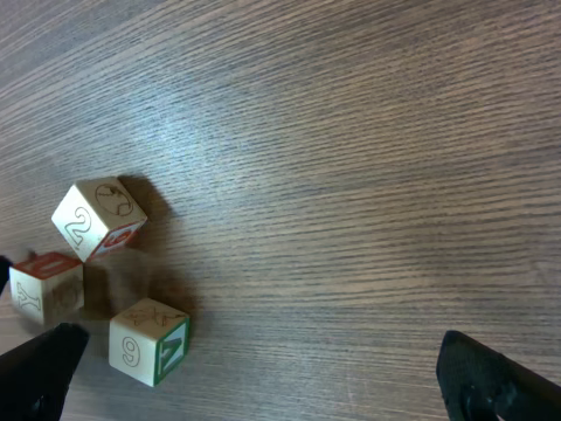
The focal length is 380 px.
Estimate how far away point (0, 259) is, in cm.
25.0
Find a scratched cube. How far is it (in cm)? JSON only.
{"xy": [149, 329], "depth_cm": 19.1}
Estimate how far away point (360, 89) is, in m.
0.148
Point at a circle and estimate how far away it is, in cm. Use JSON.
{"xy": [112, 199], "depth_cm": 19.4}
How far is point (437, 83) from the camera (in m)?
0.136
